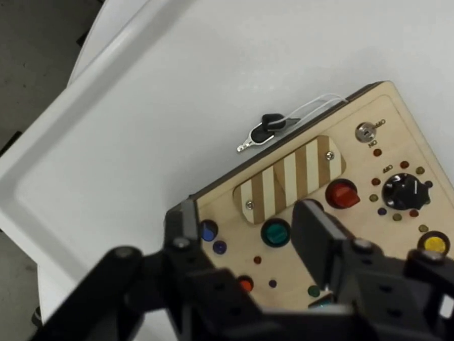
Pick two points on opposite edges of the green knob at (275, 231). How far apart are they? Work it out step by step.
Real span ≈ 2.2 cm
Endpoints: (275, 218), (275, 247)
Span in pixels = 247 − 218 = 29 px
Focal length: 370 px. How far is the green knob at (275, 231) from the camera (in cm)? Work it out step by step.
Distance from the camera = focal length × real span ÷ span in pixels = 370 × 2.2 ÷ 29 = 28.1 cm
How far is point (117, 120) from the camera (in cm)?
31.0
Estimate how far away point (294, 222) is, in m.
0.169
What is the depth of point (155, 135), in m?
0.309
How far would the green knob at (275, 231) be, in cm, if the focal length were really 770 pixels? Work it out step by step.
Distance from the camera = focal length × real span ÷ span in pixels = 770 × 2.2 ÷ 29 = 58.4 cm
